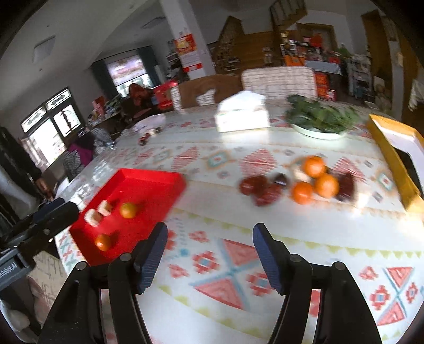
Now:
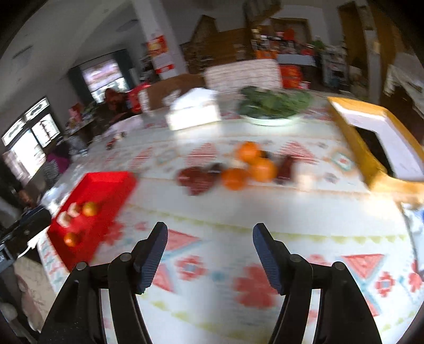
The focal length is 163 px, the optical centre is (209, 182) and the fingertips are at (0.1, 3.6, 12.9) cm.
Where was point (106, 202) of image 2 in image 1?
[147, 204]
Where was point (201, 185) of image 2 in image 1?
[267, 196]
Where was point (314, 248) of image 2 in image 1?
[367, 261]
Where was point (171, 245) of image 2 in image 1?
[237, 259]
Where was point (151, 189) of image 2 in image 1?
[205, 195]
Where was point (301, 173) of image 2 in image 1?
[358, 191]
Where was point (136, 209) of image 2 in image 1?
[189, 216]
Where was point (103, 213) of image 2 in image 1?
[145, 217]
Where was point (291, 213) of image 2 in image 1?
[351, 229]
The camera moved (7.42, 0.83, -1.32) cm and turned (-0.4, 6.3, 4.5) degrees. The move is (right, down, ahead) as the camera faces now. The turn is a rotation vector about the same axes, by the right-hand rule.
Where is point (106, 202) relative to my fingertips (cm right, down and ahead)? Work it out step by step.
In image 1: (147, 204)
Lens distortion: too large to triangulate
Estimated depth: about 24.8 cm
Right of the camera: about -18.5 cm
Down from the camera: about 3.6 cm
From the fingertips = (right, down, depth) - fingertips = (-18.5, 3.6, 24.8) - (0.1, 3.6, 12.9) = (-18.6, 0.0, 11.9) cm
Is that point where the fingertips would close? no
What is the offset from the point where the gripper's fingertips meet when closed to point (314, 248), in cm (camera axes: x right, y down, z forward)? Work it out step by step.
In image 1: (367, 261)
Lens distortion: too large to triangulate
Estimated depth: about 14.4 cm
Right of the camera: about 11.8 cm
Down from the camera: about 7.4 cm
From the fingertips = (right, down, depth) - fingertips = (11.8, 7.4, 14.4) - (0.1, 3.6, 12.9) = (11.7, 3.8, 1.5) cm
Is that point where the fingertips would close? no
